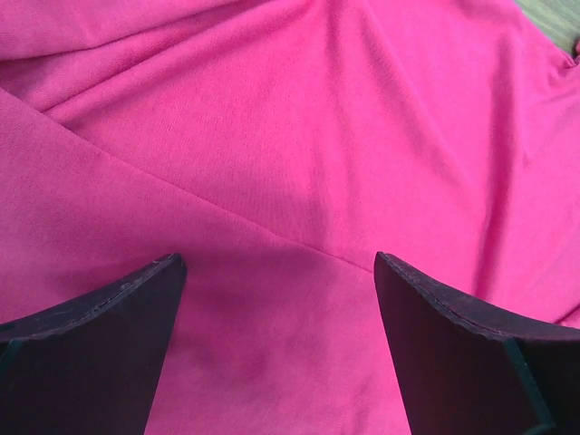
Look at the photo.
(1) Range to the spot at pixel (42, 242)?
A) 0.256 meters B) 0.131 meters
Solution: B
(2) Depth to the spot at pixel (294, 59), please.
A) 0.166 meters B) 0.090 meters C) 0.305 meters
Solution: A
(3) What's the depth of the spot at pixel (409, 98) in this frame?
A) 0.413 meters B) 0.089 meters C) 0.192 meters D) 0.890 meters
Solution: C
(4) What's the distance from my viewpoint to the spot at pixel (60, 155)?
A) 0.130 meters B) 0.226 meters C) 0.676 meters D) 0.390 meters
Solution: A
(5) How far away from the viewer does the spot at pixel (510, 184) sit?
A) 1.019 meters B) 2.187 meters C) 0.475 meters D) 0.221 meters
Solution: D
(6) Checking: how far is the spot at pixel (418, 401) from my camera right now?
A) 0.213 meters B) 0.102 meters
Solution: B
(7) What depth would a depth sensor at the camera report for the spot at pixel (138, 130)?
A) 0.054 meters B) 0.087 meters C) 0.141 meters
Solution: C
(8) how far away is the spot at pixel (294, 59) from the spot at pixel (418, 401)
A) 0.148 meters B) 0.271 meters
Solution: A
